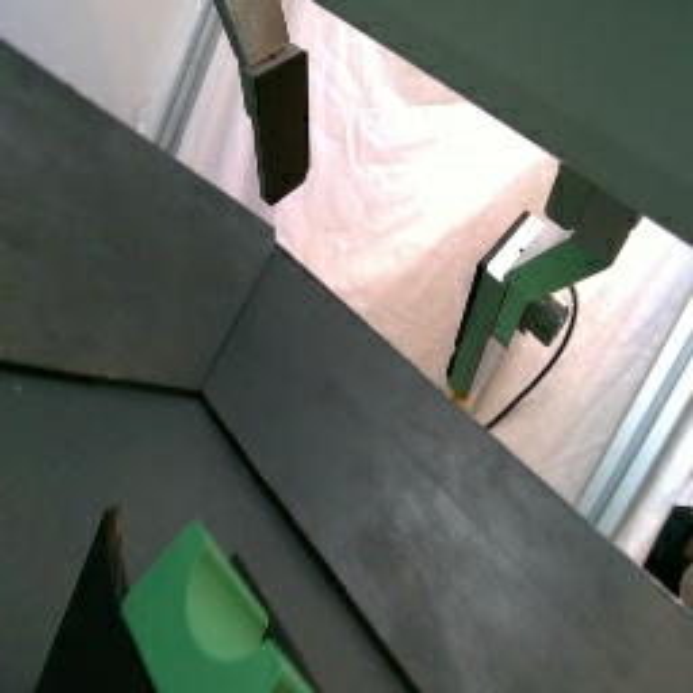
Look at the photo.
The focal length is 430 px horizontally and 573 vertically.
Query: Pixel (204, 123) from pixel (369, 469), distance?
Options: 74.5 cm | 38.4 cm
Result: 74.5 cm
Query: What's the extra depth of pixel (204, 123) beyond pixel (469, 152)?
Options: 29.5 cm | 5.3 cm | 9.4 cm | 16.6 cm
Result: 29.5 cm
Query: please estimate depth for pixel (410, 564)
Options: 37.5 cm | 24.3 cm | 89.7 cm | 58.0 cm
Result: 37.5 cm
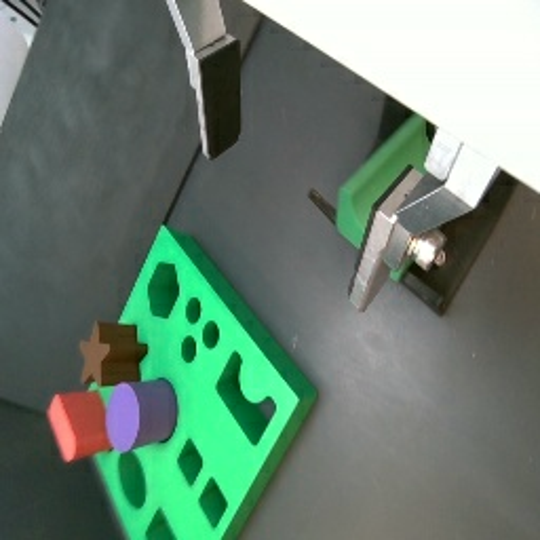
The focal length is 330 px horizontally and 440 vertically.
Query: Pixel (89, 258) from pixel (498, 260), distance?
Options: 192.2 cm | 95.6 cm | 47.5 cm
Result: 47.5 cm
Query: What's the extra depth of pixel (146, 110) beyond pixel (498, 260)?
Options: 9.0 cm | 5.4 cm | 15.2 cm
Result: 15.2 cm
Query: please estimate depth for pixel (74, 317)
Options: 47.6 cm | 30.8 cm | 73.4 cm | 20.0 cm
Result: 47.6 cm
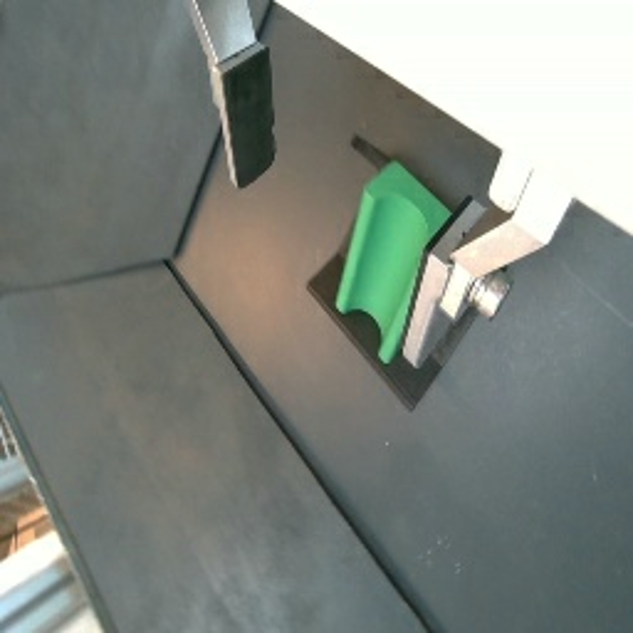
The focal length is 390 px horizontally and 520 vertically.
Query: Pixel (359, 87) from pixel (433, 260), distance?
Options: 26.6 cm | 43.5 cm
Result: 26.6 cm
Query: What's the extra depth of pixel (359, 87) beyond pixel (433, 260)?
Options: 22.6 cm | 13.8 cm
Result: 22.6 cm
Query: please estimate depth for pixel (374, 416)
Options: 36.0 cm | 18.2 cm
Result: 36.0 cm
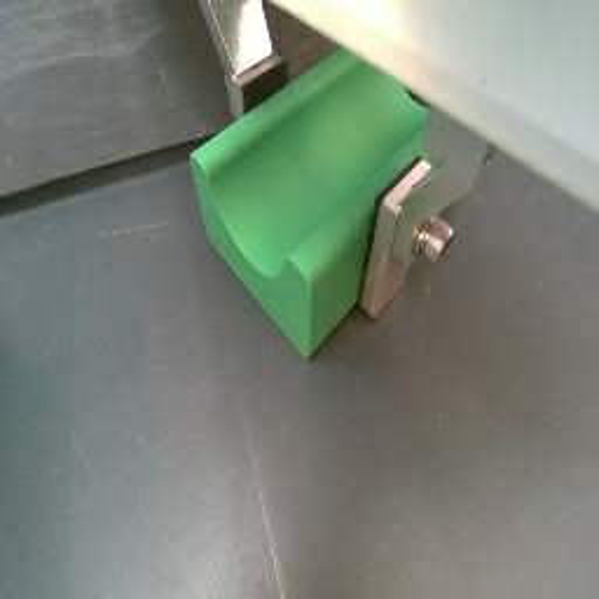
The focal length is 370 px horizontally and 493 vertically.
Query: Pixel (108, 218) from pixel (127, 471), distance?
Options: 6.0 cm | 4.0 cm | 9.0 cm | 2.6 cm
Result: 9.0 cm
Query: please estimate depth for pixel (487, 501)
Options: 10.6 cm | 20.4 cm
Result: 10.6 cm
